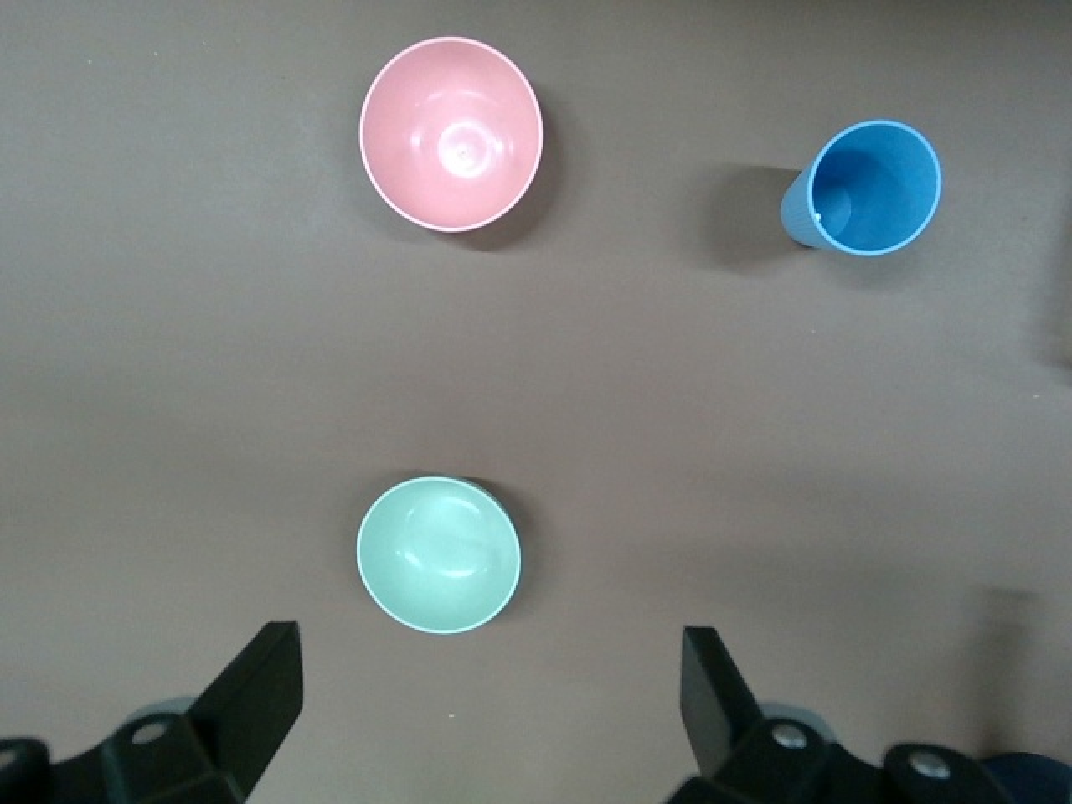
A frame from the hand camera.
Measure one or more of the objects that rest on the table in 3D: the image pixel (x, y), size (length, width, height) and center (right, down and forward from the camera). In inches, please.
- blue plastic cup: [873, 188], [3.5, 3.1, 4.0], [8.6, -5.8, 18.0] in
- pink bowl: [451, 133], [5.2, 5.2, 1.7], [-2.5, -7.9, 19.7] in
- mint green bowl: [439, 555], [5.3, 5.0, 1.5], [-3.2, 5.1, 22.0] in

